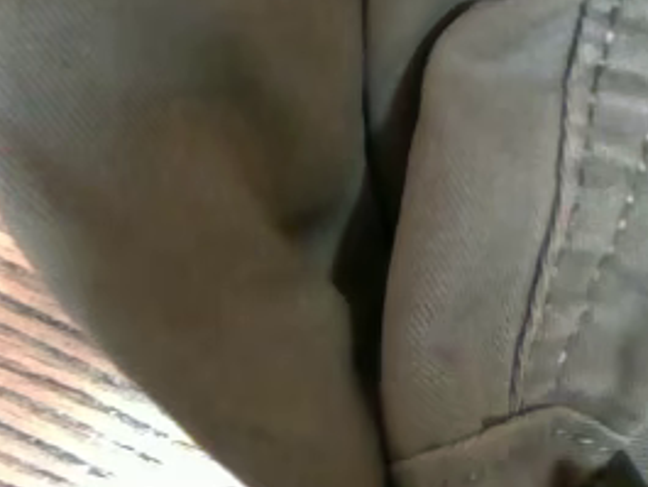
depth of the spot at (x=275, y=250)
(in centimetres)

9.0 cm

Looking at this photo, what's the depth of the spot at (x=627, y=40), in centimetres?

8.6 cm

Let me know the depth of the spot at (x=33, y=121). (in centimetres)

8.5 cm

What is the distance between the camera and the spot at (x=610, y=302), in centimetres?

9.3 cm

The spot at (x=35, y=370) closer than 20 cm to the lens? (Y/N)

Y

Tell me the distance from the viewpoint to the spot at (x=544, y=216). (in centimetres)

8.7 cm

From where this photo was taken, how far away is the spot at (x=539, y=206), in centimetres?

8.7 cm

